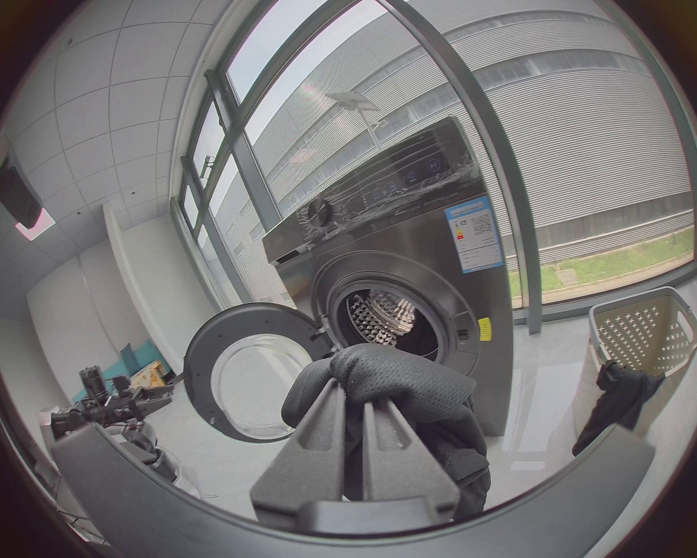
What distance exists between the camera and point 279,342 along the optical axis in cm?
49.2

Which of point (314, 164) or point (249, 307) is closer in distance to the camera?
point (249, 307)

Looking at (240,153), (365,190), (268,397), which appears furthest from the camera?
(240,153)

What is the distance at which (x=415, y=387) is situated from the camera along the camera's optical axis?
0.231ft

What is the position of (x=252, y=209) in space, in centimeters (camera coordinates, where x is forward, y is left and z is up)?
(160.0, 90.7, 65.2)

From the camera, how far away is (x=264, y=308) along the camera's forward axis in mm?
480

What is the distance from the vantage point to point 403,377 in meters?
0.073

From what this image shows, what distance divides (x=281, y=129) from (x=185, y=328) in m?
3.549

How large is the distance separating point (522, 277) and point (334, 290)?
83.8 cm

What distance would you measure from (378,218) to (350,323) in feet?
1.213

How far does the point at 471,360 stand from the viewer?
34.6 cm

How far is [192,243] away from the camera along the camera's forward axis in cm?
290.2

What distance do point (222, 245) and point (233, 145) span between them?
154.4cm

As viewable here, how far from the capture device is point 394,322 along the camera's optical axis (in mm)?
685

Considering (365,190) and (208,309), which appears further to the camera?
(208,309)

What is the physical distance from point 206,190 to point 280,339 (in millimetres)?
2672

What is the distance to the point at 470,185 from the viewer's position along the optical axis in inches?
8.79

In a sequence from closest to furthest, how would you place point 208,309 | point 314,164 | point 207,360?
1. point 207,360
2. point 314,164
3. point 208,309

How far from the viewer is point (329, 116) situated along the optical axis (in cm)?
87.4

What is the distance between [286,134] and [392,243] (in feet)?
4.316

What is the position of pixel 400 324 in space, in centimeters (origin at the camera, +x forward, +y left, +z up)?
(68.2, -19.2, -17.3)

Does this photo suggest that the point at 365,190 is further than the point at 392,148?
Yes

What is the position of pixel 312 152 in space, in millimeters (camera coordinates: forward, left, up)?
(1042, 230, 798)
